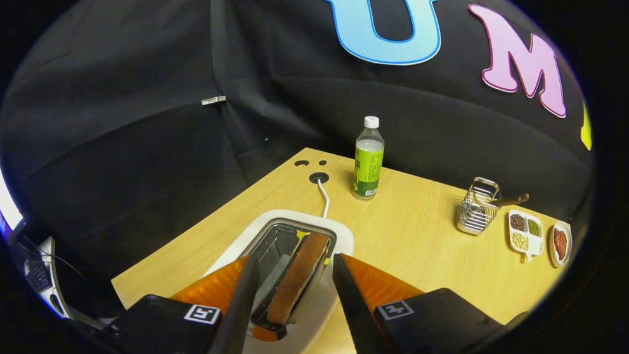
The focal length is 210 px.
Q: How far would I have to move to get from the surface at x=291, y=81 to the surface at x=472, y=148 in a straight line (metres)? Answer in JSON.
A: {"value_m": 0.604}
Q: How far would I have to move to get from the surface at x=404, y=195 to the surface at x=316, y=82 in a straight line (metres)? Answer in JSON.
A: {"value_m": 0.452}
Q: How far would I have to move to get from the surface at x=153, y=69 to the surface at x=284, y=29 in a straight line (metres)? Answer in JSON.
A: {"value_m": 0.438}
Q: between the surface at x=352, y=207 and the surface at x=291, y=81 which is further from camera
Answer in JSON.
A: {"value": "surface at x=291, y=81"}
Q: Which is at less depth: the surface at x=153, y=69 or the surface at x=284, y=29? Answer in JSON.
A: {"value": "surface at x=153, y=69"}
